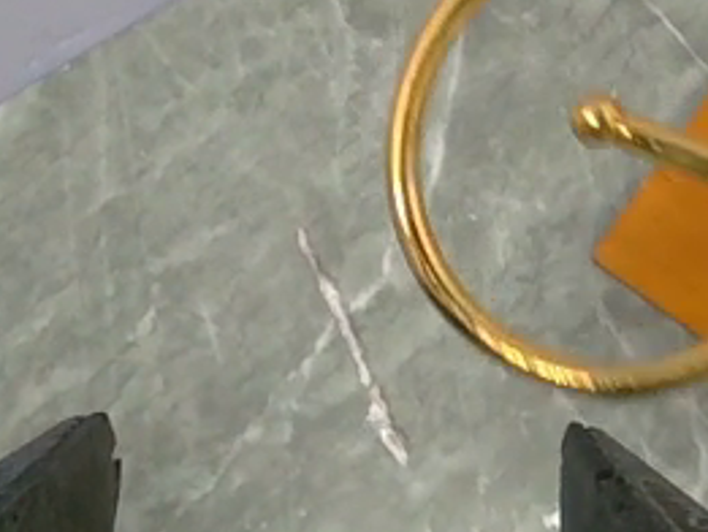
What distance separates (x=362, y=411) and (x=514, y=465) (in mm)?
65

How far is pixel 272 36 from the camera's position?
0.503 metres

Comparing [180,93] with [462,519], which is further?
[180,93]

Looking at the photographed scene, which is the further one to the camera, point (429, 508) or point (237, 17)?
point (237, 17)

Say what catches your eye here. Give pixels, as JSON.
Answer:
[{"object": "rack hook", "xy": [598, 120]}]

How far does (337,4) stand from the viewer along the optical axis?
498 millimetres

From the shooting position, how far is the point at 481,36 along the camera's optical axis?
0.482 m

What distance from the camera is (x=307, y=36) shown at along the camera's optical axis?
1.639 feet

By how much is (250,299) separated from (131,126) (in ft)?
0.310

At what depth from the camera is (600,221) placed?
461 millimetres

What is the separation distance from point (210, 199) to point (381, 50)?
0.095 meters

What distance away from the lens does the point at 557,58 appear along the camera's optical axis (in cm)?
47.4

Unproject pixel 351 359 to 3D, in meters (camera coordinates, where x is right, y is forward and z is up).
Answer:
(-0.001, 0.477, -0.038)

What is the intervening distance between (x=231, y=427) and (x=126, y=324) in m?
0.065

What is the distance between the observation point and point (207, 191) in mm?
501

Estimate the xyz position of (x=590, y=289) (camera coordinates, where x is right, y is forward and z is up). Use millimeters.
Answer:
(93, 459, -9)

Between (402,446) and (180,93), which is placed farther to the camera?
(180,93)

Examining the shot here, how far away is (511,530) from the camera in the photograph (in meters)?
0.454
